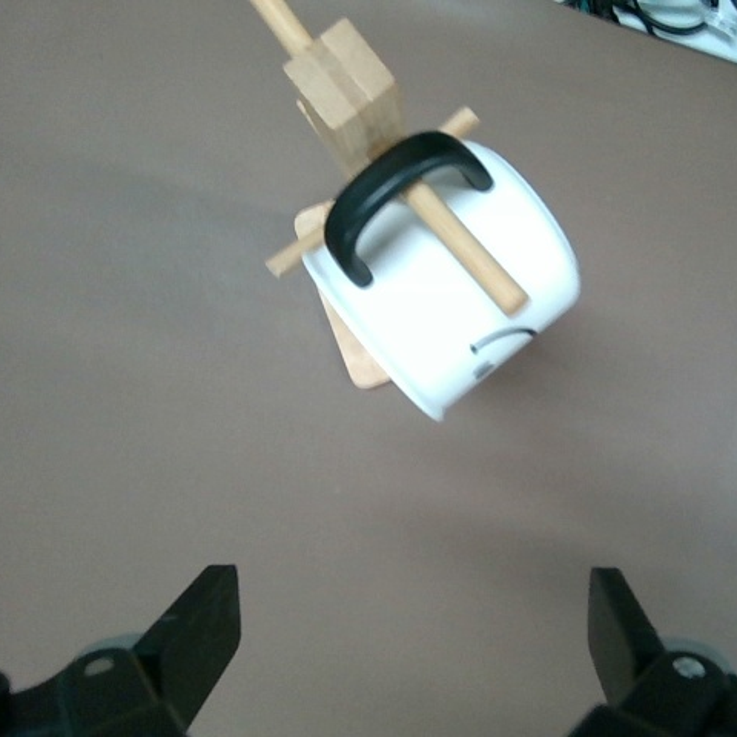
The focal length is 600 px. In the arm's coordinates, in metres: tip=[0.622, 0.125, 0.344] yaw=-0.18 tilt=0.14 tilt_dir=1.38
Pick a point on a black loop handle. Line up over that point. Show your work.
Black loop handle: at (427, 152)
Going straight down, the gripper lands at: (440, 467)
Offset right in the image ≈ 0.005 m, ignoring height (the point only appears left of the landing spot because of the viewpoint)
Offset up in the image ≈ 0.137 m
Image right, in the arm's axes = (cos(yaw), sin(yaw)) = (cos(-0.18), sin(-0.18)) = (0.984, -0.179)
Image up, in the arm's axes = (-sin(yaw), cos(yaw)) = (0.179, 0.984)
Move = offset right × image right + offset up × image up = 0.005 × (0.984, -0.179) + 0.137 × (0.179, 0.984) = (0.029, 0.134) m
Target = tip + move = (0.622, 0.125) + (0.029, 0.134) = (0.651, 0.259) m
Length of the move = √(0.029² + 0.134²) = 0.137 m
Lined up before the move (within 0.02 m)? 0.137 ≥ 0.02, so no
